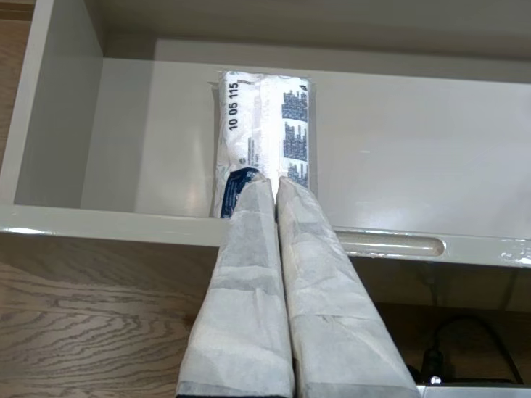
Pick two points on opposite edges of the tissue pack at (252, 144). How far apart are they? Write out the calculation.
Physical size ≈ 9.8 cm
Edge pixels: (218, 143), (309, 148)
Size in the image = √((309 - 218)² + (148 - 143)²) = 91 px
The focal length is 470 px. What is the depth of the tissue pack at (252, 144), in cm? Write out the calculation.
Depth = focal length × physical size / size in the image = 470 × 9.8 / 91 = 50.6 cm
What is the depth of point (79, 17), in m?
0.48
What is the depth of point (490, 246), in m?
0.30
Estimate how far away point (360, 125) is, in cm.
55.9
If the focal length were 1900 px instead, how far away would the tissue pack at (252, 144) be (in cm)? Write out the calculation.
Depth = focal length × physical size / size in the image = 1900 × 9.8 / 91 = 204.6 cm
